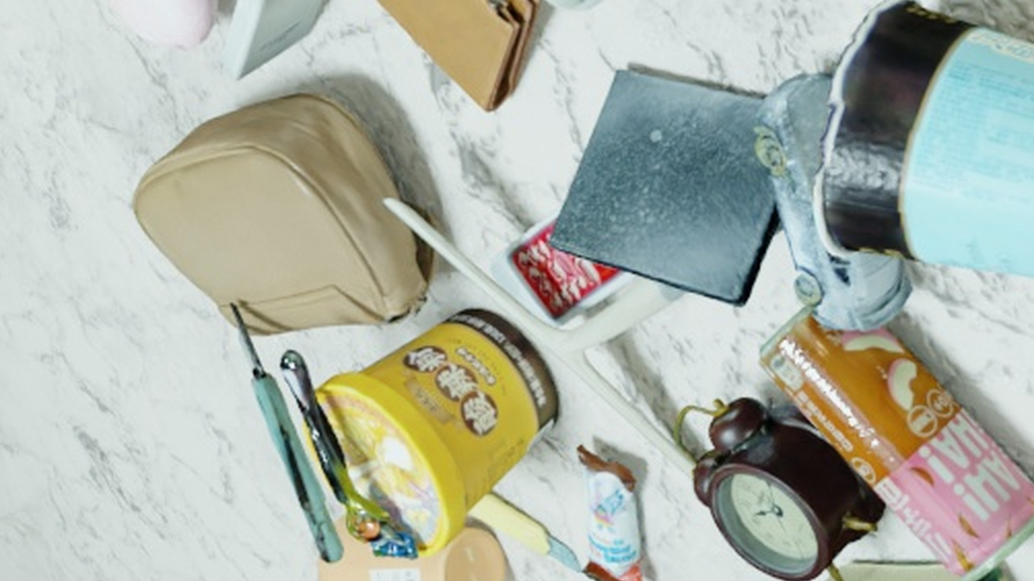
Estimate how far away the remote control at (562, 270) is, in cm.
103.3
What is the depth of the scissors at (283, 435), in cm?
114.0
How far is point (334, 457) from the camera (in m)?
1.073
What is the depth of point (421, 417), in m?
1.065
